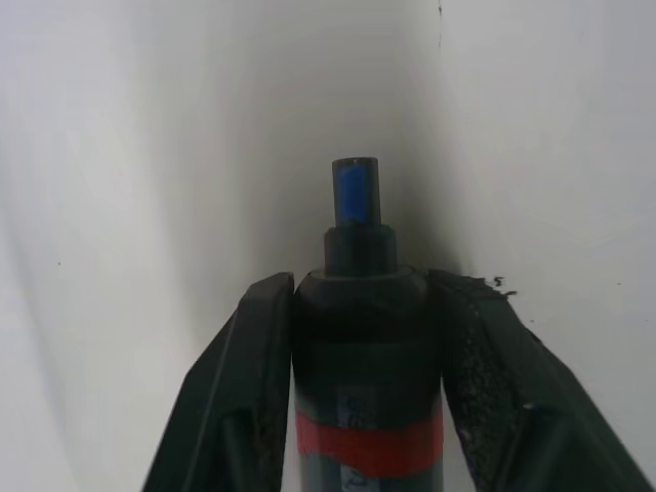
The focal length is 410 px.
which is nearer, point (365, 272) or point (195, 398)
Answer in a sentence.
Answer: Point (195, 398) is closest.
How far off is point (252, 72) from whoever took this picture? Tell me briefly.
Answer: 4.4 inches or so.
How far back from the lens is point (579, 384)? Answer in a sentence.
Answer: Point (579, 384) sits about 2.5 inches away.
the depth at point (450, 201)? Tell me briefly.
Answer: 4.2 inches from the camera.
What's the z-distance of point (276, 310) from the camera? Answer in a sentence.
Answer: Its depth is about 3.1 inches.
Tell me if point (195, 125) is beyond 10 inches from the camera. Reply YES or NO.
Answer: NO
Could you tell me how far apart point (276, 310) and point (252, 72) really are? Answer in a sentence.
Answer: It comes to 2.8 inches.
